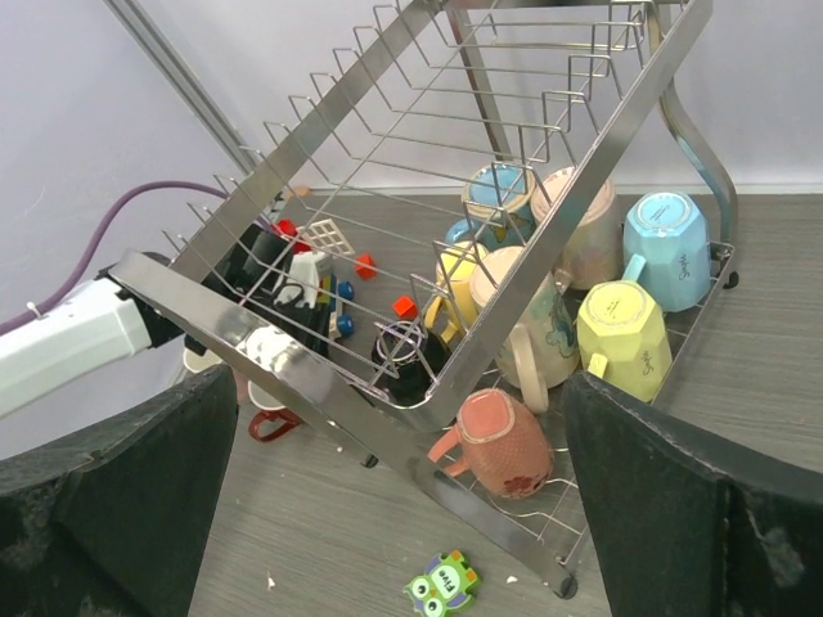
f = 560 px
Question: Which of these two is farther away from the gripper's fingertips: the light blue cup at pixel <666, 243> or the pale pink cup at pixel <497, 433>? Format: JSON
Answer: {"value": "light blue cup"}

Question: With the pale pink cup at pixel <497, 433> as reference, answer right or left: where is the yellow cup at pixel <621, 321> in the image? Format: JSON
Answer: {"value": "right"}

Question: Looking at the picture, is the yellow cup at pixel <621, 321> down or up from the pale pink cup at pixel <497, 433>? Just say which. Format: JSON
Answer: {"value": "up"}

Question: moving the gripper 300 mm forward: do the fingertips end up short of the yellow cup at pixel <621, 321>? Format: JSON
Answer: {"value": false}

